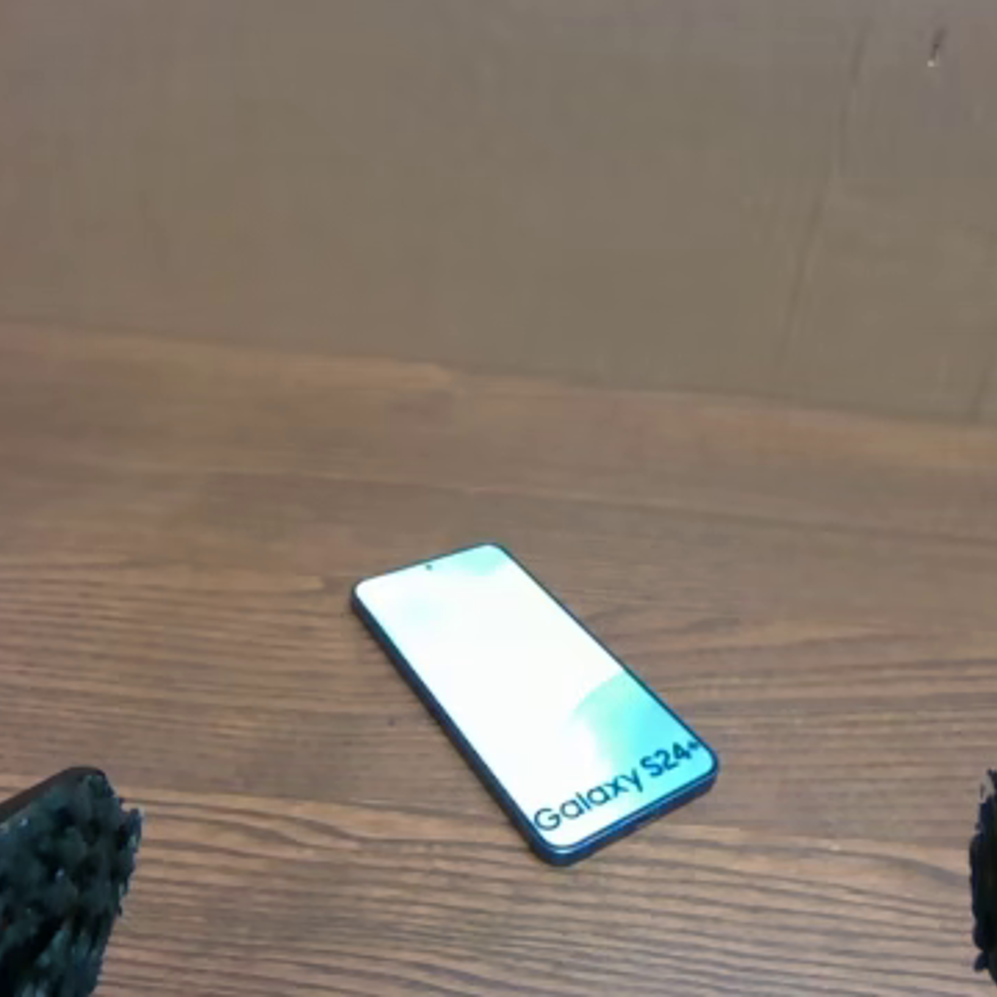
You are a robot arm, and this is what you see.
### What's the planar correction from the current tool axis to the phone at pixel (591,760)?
0.9 centimetres to the right, 14.6 centimetres down

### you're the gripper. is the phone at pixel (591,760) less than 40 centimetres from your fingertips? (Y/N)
Y

